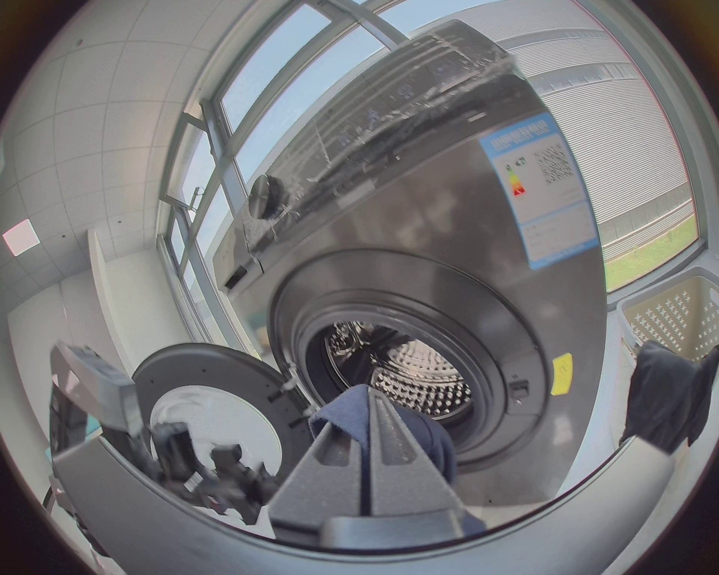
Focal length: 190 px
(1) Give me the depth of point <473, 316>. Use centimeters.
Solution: About 16.7 cm.
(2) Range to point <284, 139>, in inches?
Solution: About 42.0 in.
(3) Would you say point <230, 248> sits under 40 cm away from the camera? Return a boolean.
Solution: True
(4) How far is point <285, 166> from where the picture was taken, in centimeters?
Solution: About 20.0 cm.
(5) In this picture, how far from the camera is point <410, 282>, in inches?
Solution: About 7.3 in.
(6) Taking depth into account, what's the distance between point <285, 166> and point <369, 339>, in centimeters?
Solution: About 55.2 cm.
